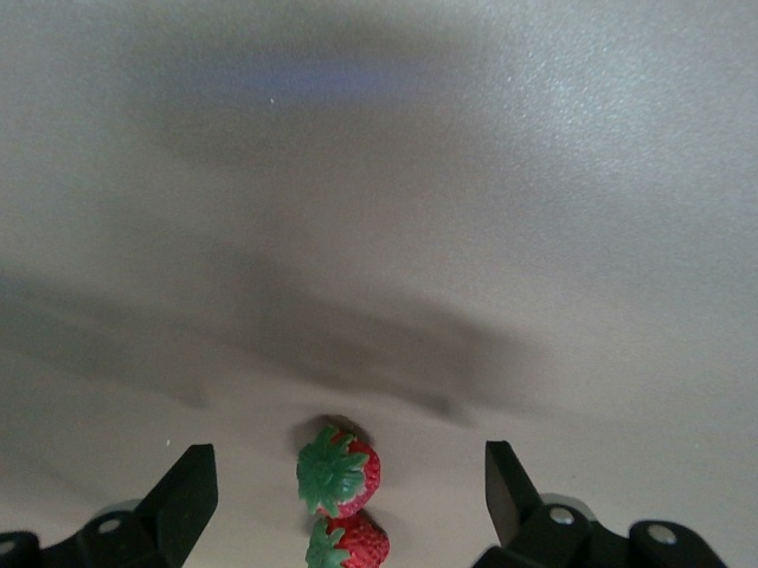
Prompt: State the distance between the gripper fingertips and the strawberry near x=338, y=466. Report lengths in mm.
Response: 11 mm

